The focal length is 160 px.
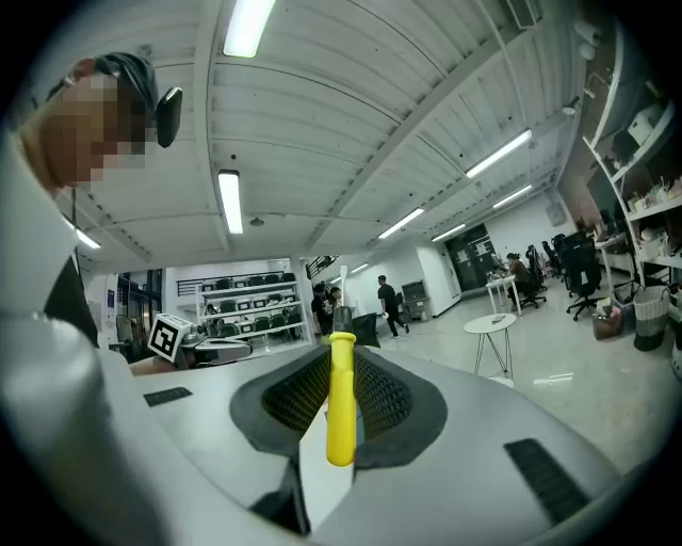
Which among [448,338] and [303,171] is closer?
[303,171]

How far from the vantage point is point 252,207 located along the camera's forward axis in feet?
7.716

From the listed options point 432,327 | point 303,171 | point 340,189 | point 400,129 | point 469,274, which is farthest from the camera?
point 469,274

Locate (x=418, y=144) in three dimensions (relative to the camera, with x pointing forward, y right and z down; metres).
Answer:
(1.780, 1.055, -1.699)

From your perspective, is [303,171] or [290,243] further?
[290,243]

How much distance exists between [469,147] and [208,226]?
4.617 metres

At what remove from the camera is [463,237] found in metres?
5.188

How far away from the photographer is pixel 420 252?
16.879 feet

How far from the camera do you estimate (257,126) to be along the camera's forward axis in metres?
1.178

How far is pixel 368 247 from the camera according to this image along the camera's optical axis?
17.194 ft

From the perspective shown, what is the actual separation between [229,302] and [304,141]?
118.65 inches

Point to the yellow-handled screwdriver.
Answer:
(339, 395)

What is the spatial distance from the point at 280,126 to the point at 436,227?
5.528 metres

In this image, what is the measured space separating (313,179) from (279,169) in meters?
0.521

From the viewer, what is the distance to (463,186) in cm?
261.2

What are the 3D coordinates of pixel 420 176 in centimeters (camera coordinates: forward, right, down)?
(247.3, 139.6, -162.2)

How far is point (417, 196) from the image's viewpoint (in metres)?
3.117

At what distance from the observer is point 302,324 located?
132.75 inches
